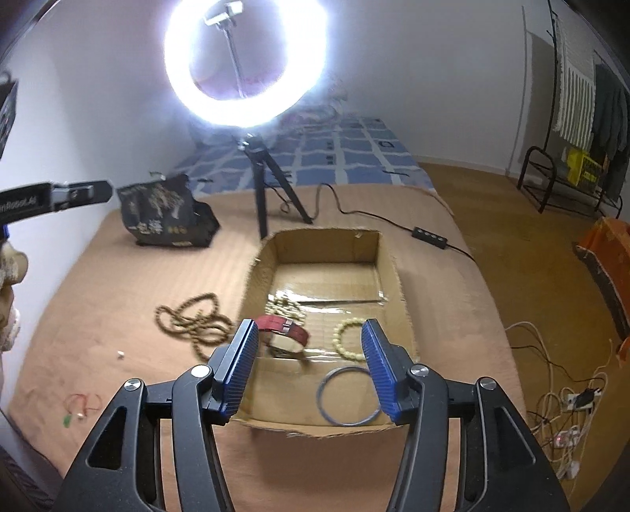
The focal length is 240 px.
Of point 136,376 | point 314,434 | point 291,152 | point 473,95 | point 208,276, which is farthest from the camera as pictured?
point 473,95

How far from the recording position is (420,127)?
4.377 feet

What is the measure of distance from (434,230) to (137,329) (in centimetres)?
57.0

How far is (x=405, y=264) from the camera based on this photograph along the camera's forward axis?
1.222 feet

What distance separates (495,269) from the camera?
0.772 m

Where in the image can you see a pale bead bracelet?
(347, 340)

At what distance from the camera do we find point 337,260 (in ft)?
1.232

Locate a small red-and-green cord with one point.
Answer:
(84, 408)

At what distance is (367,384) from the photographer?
235 millimetres

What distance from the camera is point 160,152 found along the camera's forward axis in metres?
0.824

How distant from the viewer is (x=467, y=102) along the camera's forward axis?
3.666 feet

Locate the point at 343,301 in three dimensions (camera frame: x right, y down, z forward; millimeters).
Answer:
(46, 53, 323)

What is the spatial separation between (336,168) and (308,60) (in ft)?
1.552

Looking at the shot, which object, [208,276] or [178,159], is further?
[178,159]

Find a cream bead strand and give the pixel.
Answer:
(284, 306)

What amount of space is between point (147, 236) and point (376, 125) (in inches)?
47.43

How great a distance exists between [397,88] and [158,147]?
139.8 centimetres

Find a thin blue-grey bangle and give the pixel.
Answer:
(347, 396)

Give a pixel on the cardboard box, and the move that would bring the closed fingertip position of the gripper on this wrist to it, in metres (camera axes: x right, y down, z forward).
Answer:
(388,276), offset (0.101, -0.018, 0.175)

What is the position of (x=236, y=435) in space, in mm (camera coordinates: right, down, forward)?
(-80, 190, 207)

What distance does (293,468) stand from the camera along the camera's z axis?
7.07 inches

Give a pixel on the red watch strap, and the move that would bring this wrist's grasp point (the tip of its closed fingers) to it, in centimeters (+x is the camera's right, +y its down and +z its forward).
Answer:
[284,329], offset (-2.6, 3.2, 11.0)

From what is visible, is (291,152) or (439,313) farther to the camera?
(291,152)
